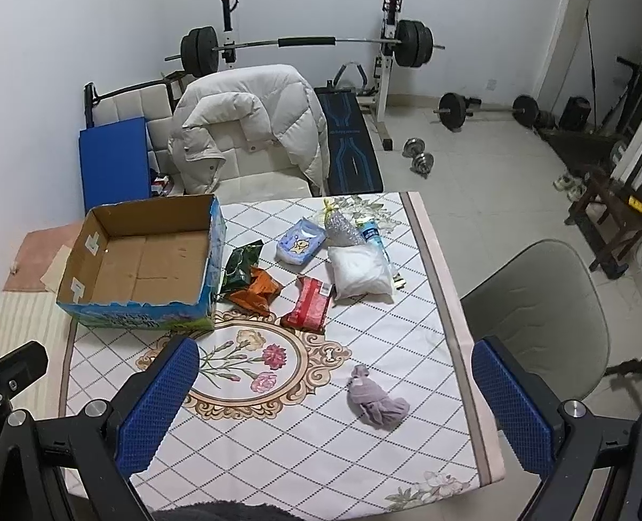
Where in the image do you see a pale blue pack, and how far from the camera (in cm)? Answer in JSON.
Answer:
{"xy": [303, 243], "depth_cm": 67.5}

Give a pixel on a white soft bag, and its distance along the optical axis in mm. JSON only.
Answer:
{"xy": [359, 275], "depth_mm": 605}

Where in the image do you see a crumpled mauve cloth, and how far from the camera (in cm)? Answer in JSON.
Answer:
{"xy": [375, 399], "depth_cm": 48.8}

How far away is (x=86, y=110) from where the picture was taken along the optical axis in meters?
1.00

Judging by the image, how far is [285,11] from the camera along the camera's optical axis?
1699 millimetres

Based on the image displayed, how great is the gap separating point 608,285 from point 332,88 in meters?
2.33

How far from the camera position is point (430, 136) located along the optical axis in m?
2.17

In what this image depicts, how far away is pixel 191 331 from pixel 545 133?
301.0cm

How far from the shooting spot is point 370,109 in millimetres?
2234

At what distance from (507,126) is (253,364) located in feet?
9.23

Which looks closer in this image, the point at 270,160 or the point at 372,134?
the point at 270,160

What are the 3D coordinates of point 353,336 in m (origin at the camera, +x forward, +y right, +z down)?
(0.592, 0.060, 0.141)

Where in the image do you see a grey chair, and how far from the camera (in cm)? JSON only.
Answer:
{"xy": [540, 303], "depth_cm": 60.8}

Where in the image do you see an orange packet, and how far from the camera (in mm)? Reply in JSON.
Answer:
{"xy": [257, 290], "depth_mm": 591}

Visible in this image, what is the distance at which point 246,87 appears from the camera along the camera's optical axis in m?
1.01

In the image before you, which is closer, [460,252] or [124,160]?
[124,160]

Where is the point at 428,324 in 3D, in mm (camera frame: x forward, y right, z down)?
(601, 207, 125)

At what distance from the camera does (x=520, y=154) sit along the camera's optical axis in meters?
2.11

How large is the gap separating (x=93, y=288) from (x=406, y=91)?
2.50 metres

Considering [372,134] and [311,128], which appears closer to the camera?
[311,128]

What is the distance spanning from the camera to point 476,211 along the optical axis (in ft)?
5.72

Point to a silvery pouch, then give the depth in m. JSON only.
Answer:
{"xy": [340, 223], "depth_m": 0.676}

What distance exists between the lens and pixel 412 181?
73.90 inches
